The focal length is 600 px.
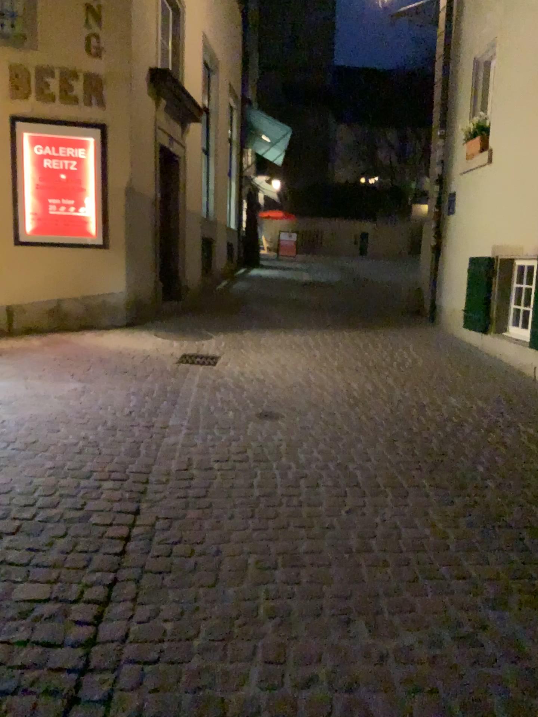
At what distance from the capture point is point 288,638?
1.88 metres

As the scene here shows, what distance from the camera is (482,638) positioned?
1896 mm

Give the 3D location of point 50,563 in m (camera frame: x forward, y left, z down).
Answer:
(2.23, 0.81, 0.79)

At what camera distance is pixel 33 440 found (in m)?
3.39

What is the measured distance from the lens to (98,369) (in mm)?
4945

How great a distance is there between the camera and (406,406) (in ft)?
14.3

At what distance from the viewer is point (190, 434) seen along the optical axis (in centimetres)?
366

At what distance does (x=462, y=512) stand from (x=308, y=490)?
0.72 meters

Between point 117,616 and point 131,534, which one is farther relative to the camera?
point 131,534

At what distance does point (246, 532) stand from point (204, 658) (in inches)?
30.0

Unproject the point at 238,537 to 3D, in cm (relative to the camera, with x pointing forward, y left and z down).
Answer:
(249, 12, 78)

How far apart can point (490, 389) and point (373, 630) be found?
10.9 feet

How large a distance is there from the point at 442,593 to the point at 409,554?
0.88ft

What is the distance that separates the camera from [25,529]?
2.44 metres

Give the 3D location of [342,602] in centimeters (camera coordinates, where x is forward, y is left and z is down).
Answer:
(206, -26, 87)

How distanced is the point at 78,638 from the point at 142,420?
2058 mm

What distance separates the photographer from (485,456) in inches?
135

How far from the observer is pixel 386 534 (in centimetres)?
253

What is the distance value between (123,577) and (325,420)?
2049 mm
